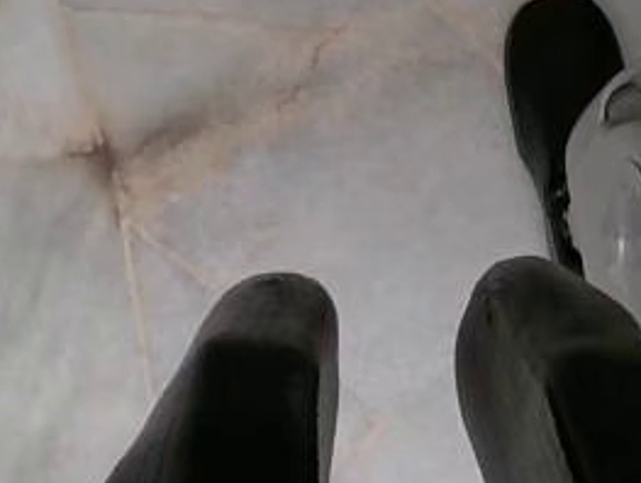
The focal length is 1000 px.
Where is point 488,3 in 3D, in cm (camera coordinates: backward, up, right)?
(-61.3, 14.7, 10.4)

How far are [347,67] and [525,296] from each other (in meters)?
0.560

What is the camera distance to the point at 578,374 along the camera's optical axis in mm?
73

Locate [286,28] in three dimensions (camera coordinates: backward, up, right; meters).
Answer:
(-0.635, 0.136, -0.022)

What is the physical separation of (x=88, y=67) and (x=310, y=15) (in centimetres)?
15.3

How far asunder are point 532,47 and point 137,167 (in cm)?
27.0

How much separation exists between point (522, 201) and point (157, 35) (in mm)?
260

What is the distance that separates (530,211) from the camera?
2.083 ft

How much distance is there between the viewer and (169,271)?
0.682 meters

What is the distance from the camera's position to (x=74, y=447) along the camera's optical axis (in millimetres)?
726

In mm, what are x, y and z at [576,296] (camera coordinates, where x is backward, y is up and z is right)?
(-86, -5, 22)

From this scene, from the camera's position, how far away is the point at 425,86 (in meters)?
0.630

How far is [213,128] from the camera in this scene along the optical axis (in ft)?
2.153

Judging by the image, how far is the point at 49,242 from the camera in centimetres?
69.4

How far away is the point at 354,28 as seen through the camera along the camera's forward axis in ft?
2.062

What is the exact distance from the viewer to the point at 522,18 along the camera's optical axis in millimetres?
608
